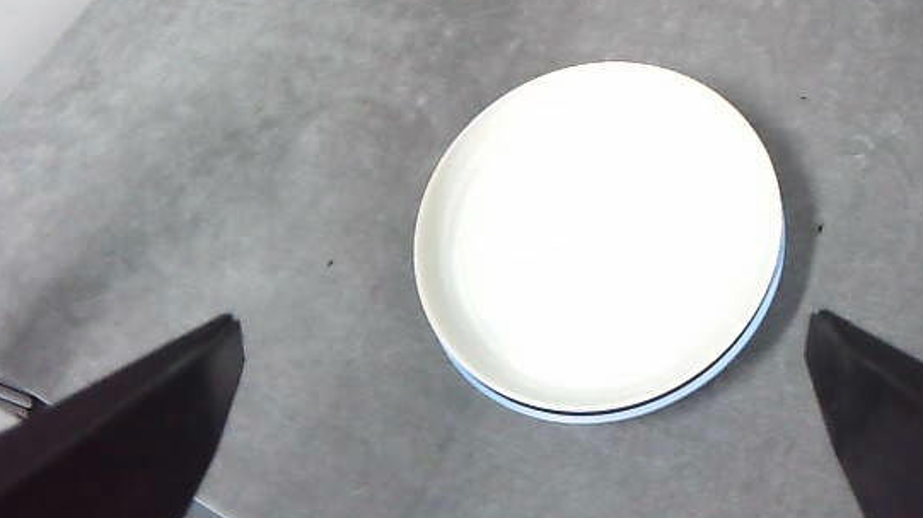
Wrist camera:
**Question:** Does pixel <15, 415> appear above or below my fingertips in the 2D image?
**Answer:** below

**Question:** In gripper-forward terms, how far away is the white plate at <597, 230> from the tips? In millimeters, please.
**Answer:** 288 mm

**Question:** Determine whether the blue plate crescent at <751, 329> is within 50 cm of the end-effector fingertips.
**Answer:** yep

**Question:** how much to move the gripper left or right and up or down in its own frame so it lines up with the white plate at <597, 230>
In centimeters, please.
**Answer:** 4.2 cm to the right; 12.8 cm down

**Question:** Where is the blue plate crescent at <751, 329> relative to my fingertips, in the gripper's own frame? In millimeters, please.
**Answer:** 107 mm to the right; 138 mm down; 205 mm forward

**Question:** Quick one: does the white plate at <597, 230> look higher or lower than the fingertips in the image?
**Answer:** higher

